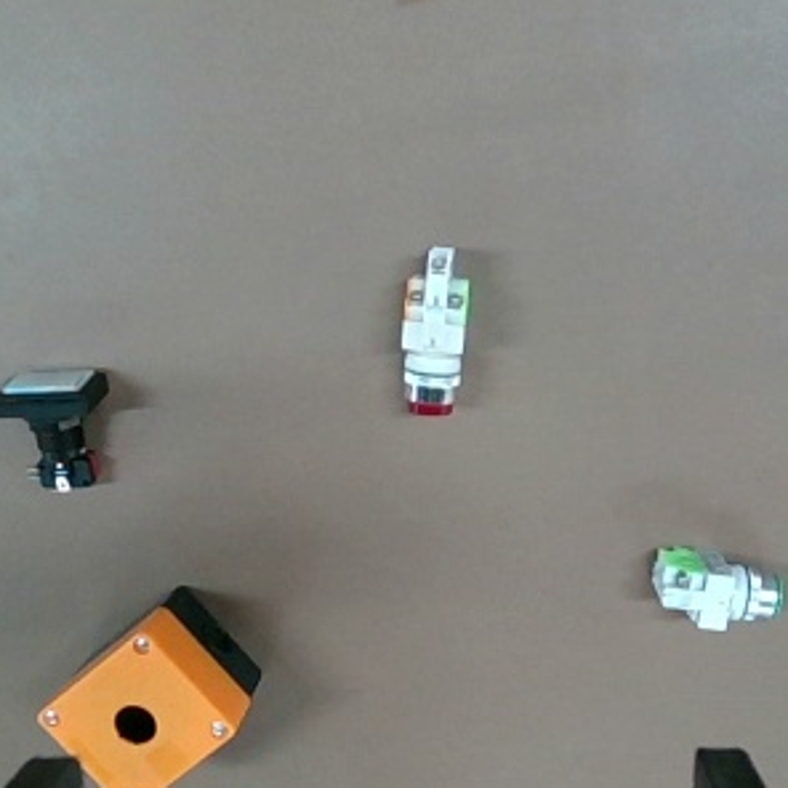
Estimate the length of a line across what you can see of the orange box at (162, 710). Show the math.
Real size ≈ 7.3 cm
Endpoints: (109, 649), (203, 758)
Size in the image = √((203 - 109)² + (758 - 649)²) = 144 px
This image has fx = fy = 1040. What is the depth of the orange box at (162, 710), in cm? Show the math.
Distance from the camera = focal length · real size / size in the image = 1040 · 7.3 / 144 = 52.7 cm
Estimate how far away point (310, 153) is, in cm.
51.8
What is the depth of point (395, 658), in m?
0.573
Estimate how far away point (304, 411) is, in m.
0.546
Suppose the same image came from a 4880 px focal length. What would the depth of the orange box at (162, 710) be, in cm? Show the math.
Distance from the camera = focal length · real size / size in the image = 4880 · 7.3 / 144 = 247.4 cm
